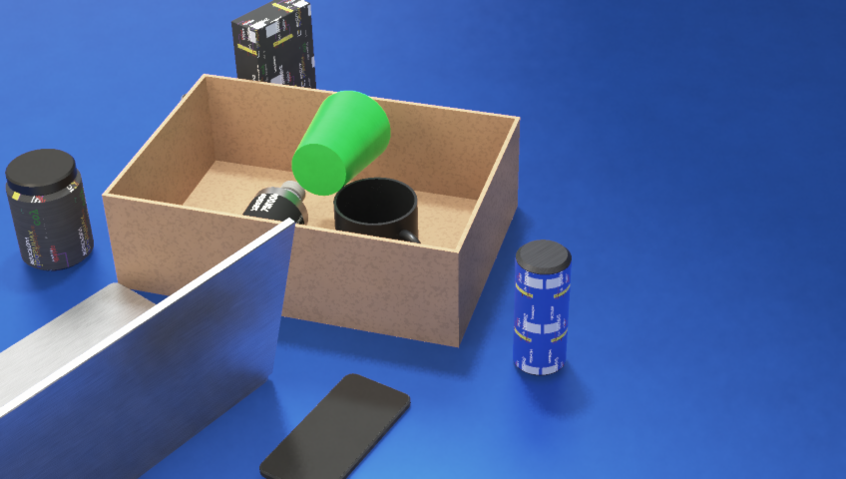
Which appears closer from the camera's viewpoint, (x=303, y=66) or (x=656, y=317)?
(x=656, y=317)

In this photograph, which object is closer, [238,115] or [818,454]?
[818,454]

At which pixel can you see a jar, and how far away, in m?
(49,210), 1.481 m

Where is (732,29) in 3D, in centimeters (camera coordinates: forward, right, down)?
(195.9, 43.4, -29.4)

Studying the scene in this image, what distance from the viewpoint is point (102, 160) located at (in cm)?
171.3

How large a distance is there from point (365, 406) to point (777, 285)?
0.47 metres

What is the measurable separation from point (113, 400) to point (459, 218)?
0.55 m

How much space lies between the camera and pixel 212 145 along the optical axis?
5.534 feet

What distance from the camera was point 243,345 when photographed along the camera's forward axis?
1294 millimetres

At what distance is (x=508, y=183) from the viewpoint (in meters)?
1.54

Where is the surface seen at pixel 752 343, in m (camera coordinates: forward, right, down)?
(1.416, 0.334, 0.106)

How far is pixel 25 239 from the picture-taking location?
1.51 metres

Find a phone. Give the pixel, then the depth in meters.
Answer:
(337, 431), 1.312 meters

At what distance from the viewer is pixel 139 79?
1.87 meters

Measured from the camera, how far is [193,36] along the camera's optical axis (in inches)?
77.49

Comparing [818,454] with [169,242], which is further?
[169,242]

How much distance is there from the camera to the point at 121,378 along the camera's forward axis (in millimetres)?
1146

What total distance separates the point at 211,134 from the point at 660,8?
2.343 feet

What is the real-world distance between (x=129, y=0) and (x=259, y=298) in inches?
37.01
